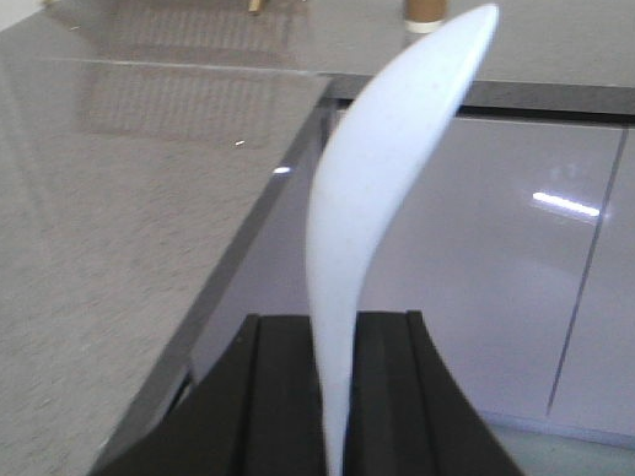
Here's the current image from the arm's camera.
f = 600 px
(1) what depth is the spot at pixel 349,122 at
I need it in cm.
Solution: That's 11 centimeters.
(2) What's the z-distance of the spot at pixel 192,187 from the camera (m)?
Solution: Its depth is about 0.65 meters.
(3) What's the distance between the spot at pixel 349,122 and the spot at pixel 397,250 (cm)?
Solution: I'd say 94 centimeters.
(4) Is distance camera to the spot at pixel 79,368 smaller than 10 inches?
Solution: No
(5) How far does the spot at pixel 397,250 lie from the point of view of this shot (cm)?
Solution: It's about 103 centimeters away.
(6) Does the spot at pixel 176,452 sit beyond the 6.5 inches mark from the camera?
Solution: No
